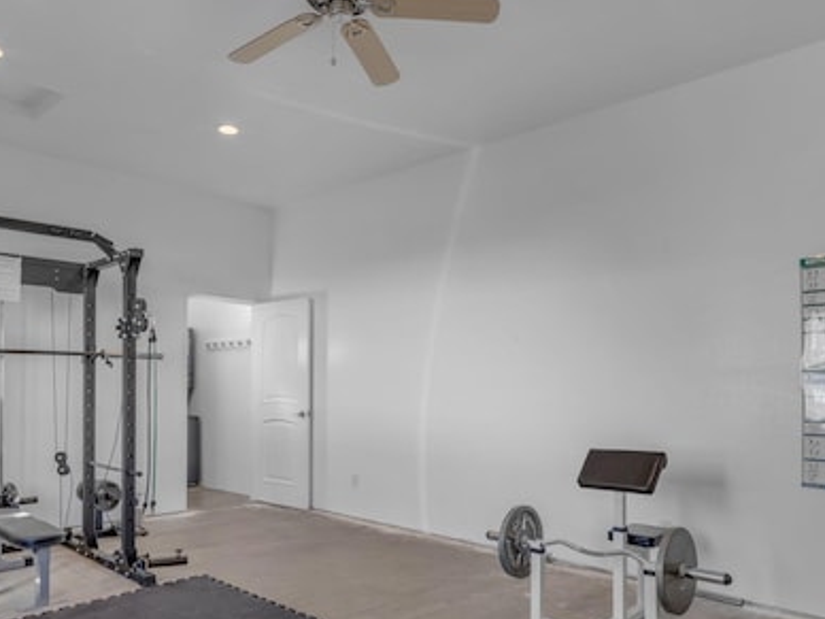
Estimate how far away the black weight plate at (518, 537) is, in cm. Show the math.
Edge pixels: (530, 505), (506, 574)
Actual size ≈ 37.0 cm
Size in pixels = √((530 − 506)² + (574 − 505)²) = 73 px
Focal length ≈ 660 px
Depth = focal length × actual size ÷ size in pixels = 660 × 37.0 ÷ 73 = 334.5 cm
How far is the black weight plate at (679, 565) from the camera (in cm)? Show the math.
Edge pixels: (678, 526), (675, 615)
Actual size ≈ 38.8 cm
Size in pixels = √((678 − 675)² + (615 − 526)²) = 89 px
Depth = focal length × actual size ÷ size in pixels = 660 × 38.8 ÷ 89 = 287.7 cm
